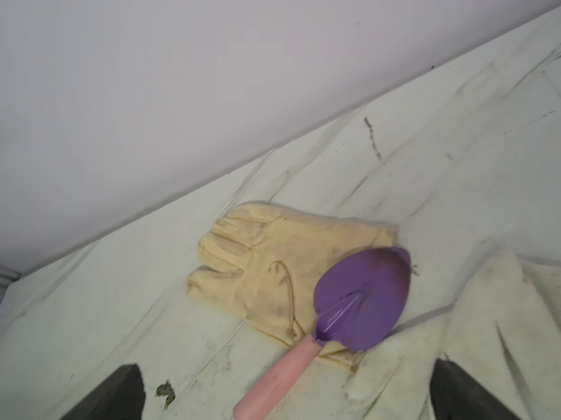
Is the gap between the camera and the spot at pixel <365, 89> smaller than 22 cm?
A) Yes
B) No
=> B)
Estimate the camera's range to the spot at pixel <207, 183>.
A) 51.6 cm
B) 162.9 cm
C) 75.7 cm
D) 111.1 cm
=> A)
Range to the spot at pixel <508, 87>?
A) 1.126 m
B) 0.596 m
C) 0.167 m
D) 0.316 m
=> D)
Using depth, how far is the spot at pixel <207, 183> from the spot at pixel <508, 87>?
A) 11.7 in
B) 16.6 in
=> B)
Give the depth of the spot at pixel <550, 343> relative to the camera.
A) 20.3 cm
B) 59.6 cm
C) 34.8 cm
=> A)
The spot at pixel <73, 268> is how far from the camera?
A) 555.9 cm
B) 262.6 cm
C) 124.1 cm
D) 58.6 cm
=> D)
